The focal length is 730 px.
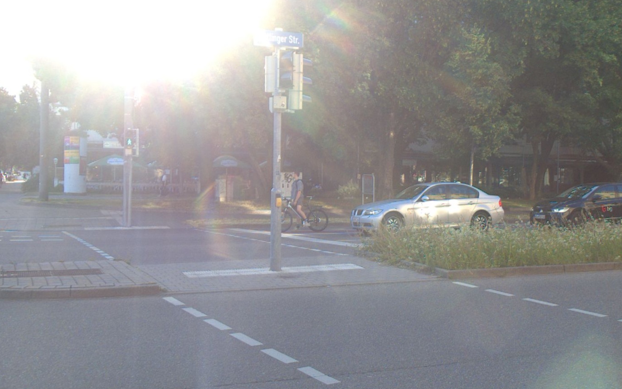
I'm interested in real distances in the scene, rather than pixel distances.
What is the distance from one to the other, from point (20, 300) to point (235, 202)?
26521mm

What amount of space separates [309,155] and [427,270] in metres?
48.7

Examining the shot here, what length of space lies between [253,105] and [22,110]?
1724 inches

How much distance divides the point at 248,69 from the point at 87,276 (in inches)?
773

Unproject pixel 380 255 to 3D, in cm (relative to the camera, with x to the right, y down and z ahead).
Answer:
(117, 99, 1237)

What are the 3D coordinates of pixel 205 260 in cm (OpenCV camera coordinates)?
(-180, 108, 1263)

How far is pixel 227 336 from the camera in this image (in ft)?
22.5

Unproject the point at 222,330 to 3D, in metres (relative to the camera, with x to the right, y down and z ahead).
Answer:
(-0.84, 1.25, 7.10)

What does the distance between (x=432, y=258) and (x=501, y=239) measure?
134 centimetres

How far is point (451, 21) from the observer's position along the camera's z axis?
3084cm

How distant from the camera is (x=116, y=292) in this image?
28.9 feet

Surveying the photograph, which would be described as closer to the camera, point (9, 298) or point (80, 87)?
point (9, 298)

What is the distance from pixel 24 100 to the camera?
64964 mm

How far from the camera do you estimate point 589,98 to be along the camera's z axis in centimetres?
3311

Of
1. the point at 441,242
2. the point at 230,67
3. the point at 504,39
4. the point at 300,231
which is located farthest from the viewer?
the point at 504,39

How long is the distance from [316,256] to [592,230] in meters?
4.90

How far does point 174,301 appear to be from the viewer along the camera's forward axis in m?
8.56

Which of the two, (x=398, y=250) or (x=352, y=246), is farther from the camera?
(x=352, y=246)

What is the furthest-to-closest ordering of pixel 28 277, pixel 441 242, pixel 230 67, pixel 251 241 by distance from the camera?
pixel 230 67 > pixel 251 241 > pixel 441 242 > pixel 28 277

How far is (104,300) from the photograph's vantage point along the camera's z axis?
8.68 meters

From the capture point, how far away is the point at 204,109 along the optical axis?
28.8 meters

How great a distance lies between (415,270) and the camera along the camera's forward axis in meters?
10.9

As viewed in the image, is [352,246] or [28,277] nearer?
[28,277]
